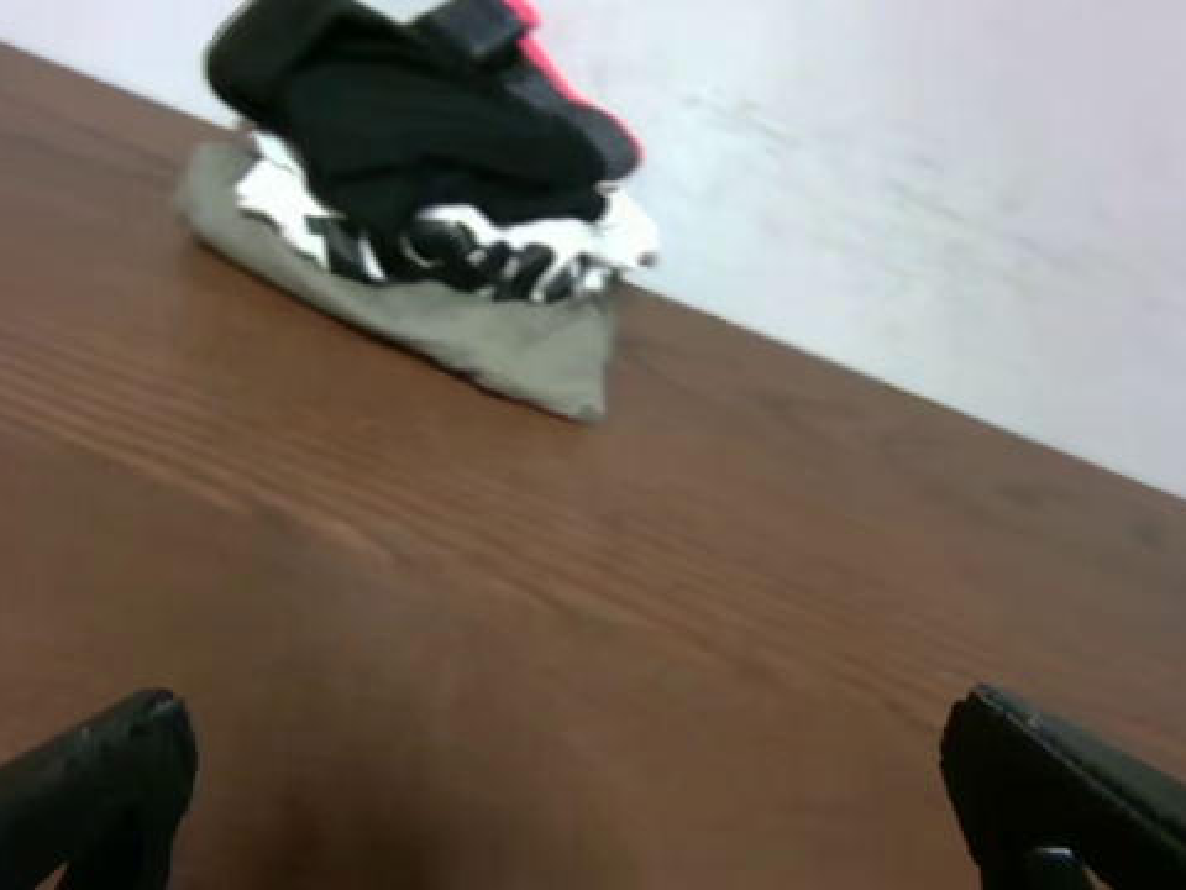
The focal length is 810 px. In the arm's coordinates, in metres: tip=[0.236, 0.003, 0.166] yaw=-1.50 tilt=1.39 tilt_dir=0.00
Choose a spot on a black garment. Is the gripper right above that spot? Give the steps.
Black garment: pixel (411, 134)
Spot straight below the gripper: below the image
Error right in the image ≈ -0.065 m
Error up in the image ≈ 0.373 m
Image right, in the arm's axes = (cos(yaw), sin(yaw)) = (cos(-1.50), sin(-1.50)) = (0.071, -0.997)
Image up, in the arm's axes = (-sin(yaw), cos(yaw)) = (0.997, 0.071)
Move = error right · image right + error up · image up = -0.065 · (0.071, -0.997) + 0.373 · (0.997, 0.071) = (0.367, 0.091) m
Target = tip + move = (0.236, 0.003) + (0.367, 0.091) = (0.603, 0.094) m
Length of the move = √(0.367² + 0.091²) = 0.378 m
Lined up (within 0.02 m)? 0.378 ≥ 0.02, so no
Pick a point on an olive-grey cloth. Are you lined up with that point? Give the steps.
Olive-grey cloth: pixel (532, 349)
Spot straight below the gripper: below the image
Error right in the image ≈ 0.031 m
Error up in the image ≈ 0.335 m
Image right, in the arm's axes = (cos(yaw), sin(yaw)) = (cos(-1.50), sin(-1.50)) = (0.071, -0.997)
Image up, in the arm's axes = (-sin(yaw), cos(yaw)) = (0.997, 0.071)
Move = error right · image right + error up · image up = 0.031 · (0.071, -0.997) + 0.335 · (0.997, 0.071) = (0.336, -0.007) m
Target = tip + move = (0.236, 0.003) + (0.336, -0.007) = (0.572, -0.004) m
Length of the move = √(0.336² + (-0.007)²) = 0.336 m
Lined up (within 0.02 m)? 0.336 ≥ 0.02, so no
